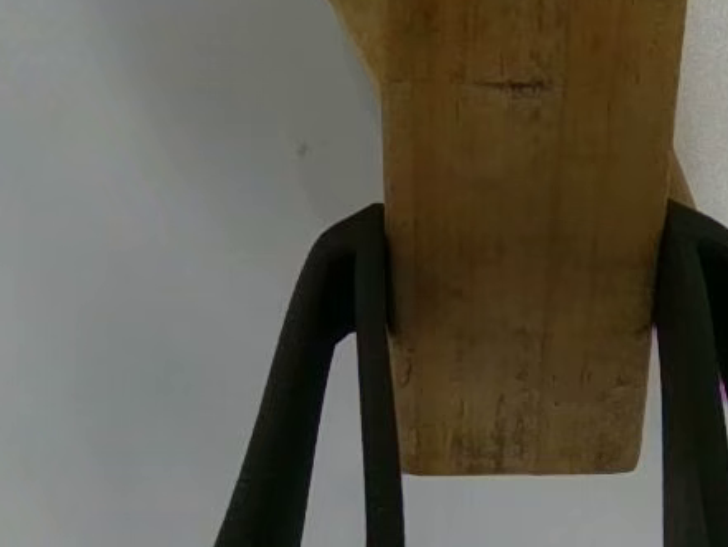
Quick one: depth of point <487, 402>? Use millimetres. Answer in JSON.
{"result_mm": 137}
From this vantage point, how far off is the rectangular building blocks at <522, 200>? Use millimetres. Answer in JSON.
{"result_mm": 125}
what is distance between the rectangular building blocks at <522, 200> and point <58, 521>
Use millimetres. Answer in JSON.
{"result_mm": 121}
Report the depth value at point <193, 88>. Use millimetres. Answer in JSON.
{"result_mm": 168}
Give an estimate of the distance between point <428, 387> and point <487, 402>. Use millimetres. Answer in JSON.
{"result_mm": 8}
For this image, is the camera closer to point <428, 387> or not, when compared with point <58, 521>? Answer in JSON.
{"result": true}
